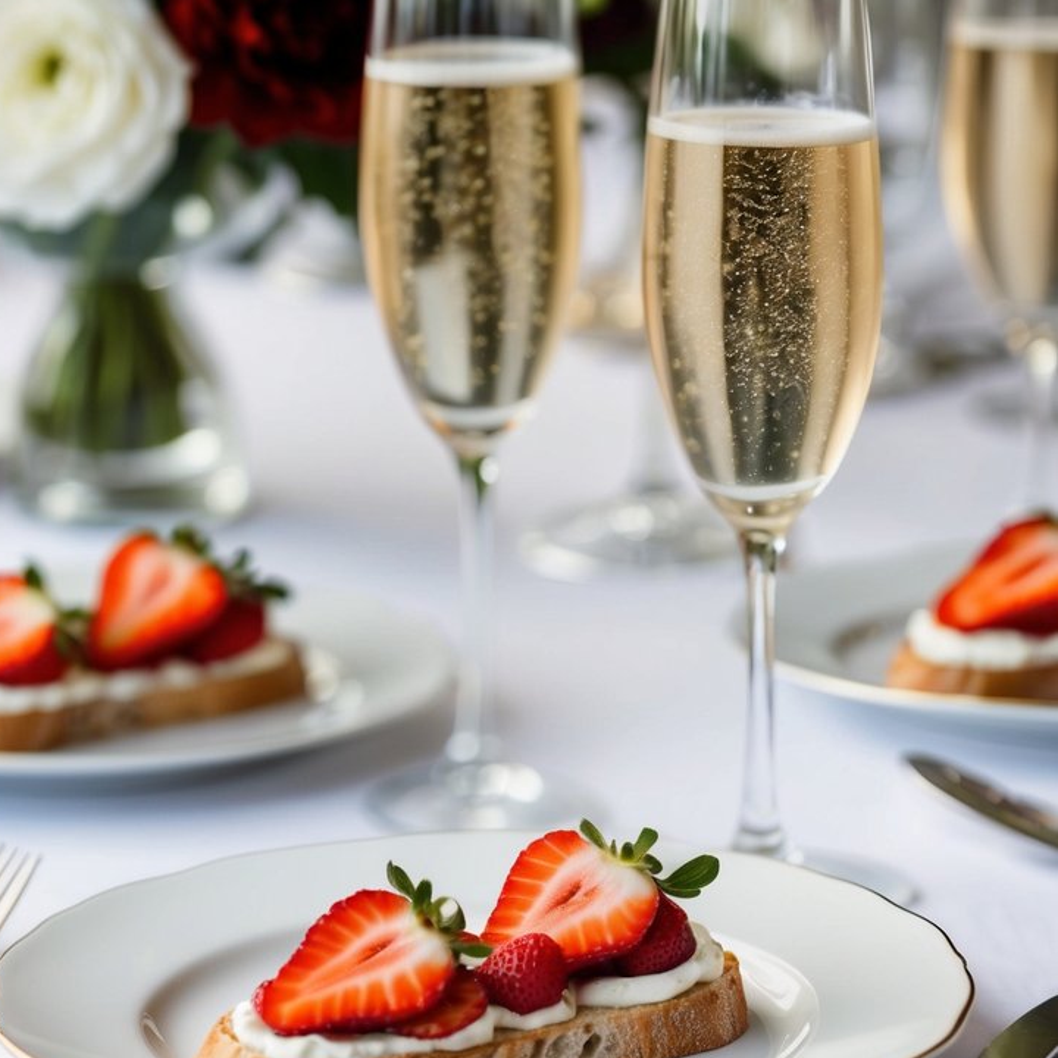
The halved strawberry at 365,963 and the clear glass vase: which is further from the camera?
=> the clear glass vase
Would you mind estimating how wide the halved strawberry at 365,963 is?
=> roughly 2.9 centimeters
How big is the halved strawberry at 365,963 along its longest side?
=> roughly 4.8 centimeters
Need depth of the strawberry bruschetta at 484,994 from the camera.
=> roughly 76.7 centimeters
